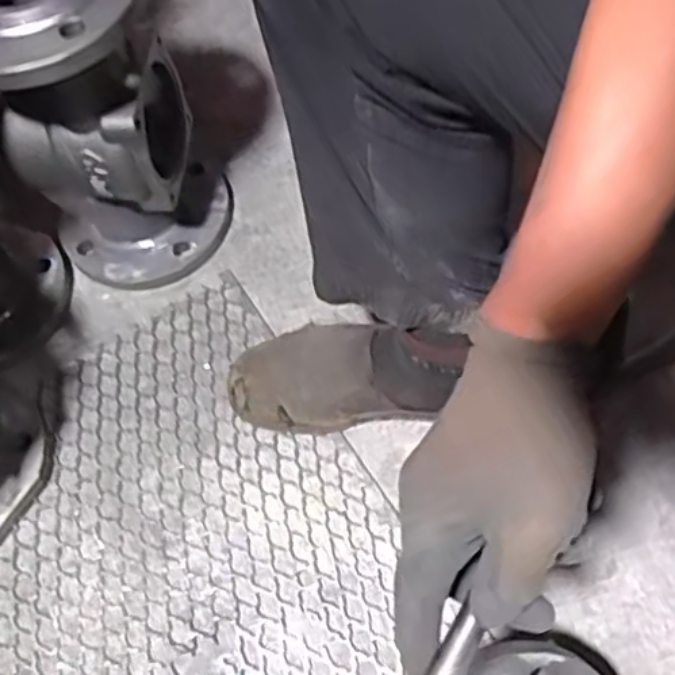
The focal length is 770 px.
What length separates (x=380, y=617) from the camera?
626 mm

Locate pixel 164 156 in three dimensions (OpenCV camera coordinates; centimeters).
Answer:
(-18.7, -19.6, 84.5)

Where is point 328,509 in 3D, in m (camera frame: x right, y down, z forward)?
(-0.008, 0.153, 0.676)

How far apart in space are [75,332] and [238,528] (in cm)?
27.0

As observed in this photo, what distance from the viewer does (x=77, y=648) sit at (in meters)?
0.638

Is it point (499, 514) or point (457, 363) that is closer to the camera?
point (499, 514)

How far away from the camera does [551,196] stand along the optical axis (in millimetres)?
319

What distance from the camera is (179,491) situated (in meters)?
0.694

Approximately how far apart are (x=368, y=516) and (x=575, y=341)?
0.395 meters

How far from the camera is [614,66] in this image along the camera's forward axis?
304mm

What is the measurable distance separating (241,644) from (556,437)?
0.418 meters

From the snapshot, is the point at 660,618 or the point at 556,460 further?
the point at 660,618

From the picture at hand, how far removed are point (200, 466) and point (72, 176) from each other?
0.935 ft

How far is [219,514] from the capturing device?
2.242ft

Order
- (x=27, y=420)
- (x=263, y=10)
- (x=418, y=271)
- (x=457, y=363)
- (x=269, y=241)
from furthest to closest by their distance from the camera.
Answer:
(x=269, y=241) > (x=27, y=420) > (x=457, y=363) > (x=418, y=271) > (x=263, y=10)

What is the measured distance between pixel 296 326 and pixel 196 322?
10.2cm

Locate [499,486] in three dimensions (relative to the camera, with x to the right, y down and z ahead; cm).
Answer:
(6.7, 6.2, 31.2)

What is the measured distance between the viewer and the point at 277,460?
70.4cm

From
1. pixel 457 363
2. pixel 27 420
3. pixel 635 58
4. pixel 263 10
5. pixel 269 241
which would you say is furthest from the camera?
pixel 269 241

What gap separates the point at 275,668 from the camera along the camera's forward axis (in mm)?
615

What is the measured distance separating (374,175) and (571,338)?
18.4 centimetres

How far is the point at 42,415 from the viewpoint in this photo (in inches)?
28.93

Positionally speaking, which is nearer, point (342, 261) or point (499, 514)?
point (499, 514)
